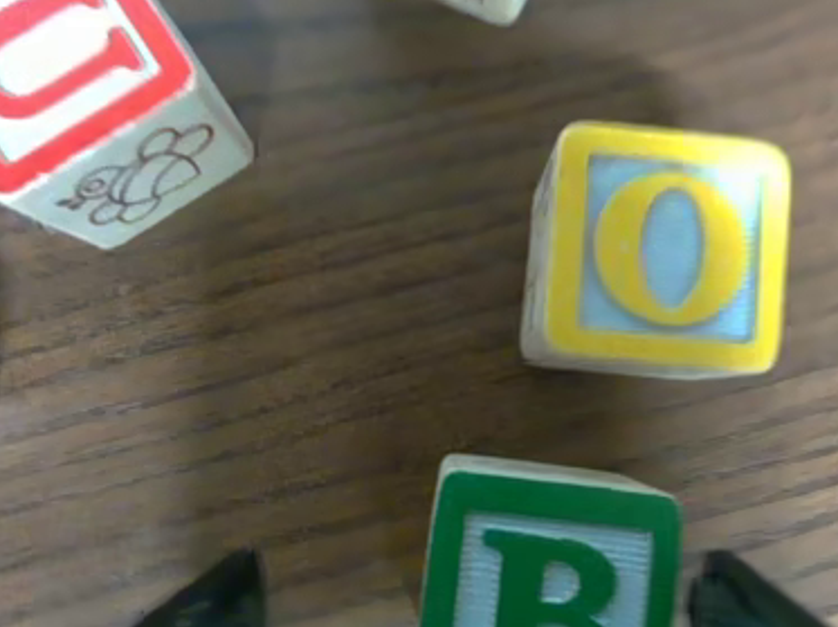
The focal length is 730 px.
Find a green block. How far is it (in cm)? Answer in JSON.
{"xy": [553, 549], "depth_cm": 8.8}
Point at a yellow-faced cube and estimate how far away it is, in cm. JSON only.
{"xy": [663, 201], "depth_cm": 9.3}
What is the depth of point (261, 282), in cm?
12.1
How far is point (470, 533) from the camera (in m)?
0.09
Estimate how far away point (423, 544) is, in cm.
11.8
